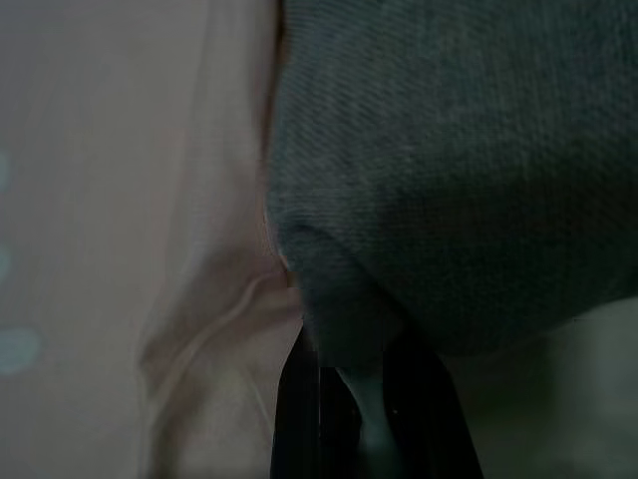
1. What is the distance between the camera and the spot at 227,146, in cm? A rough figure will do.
Approx. 9 centimeters.
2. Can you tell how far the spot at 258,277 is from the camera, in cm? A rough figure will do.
Approx. 9 centimeters.
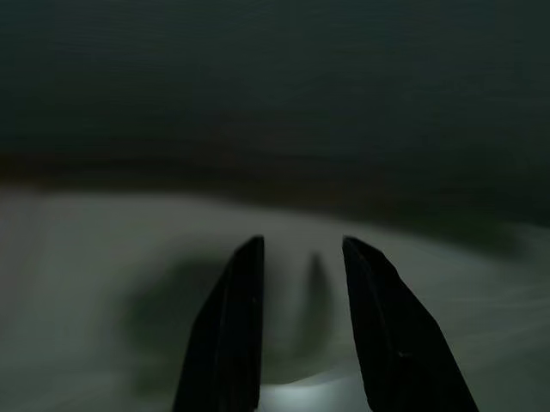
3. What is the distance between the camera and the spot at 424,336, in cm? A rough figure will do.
Approx. 7 centimeters.
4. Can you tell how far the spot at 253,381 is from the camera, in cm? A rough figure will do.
Approx. 8 centimeters.
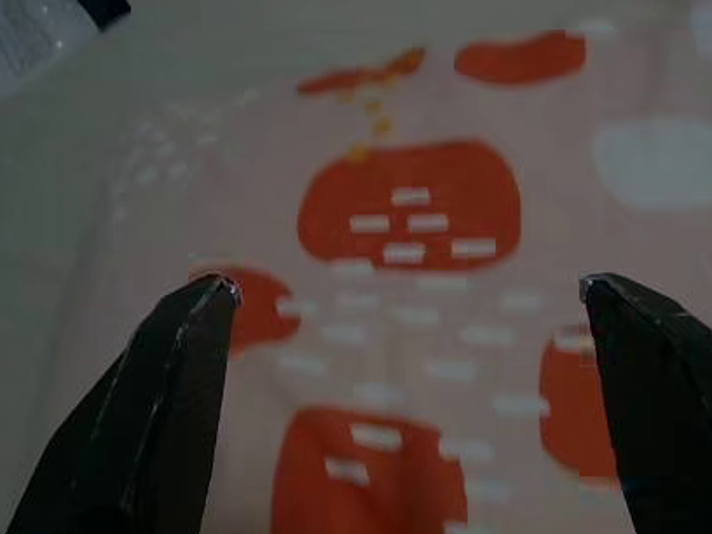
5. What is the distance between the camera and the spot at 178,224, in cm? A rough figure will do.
Approx. 33 centimeters.
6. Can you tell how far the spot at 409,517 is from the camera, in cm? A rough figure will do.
Approx. 23 centimeters.
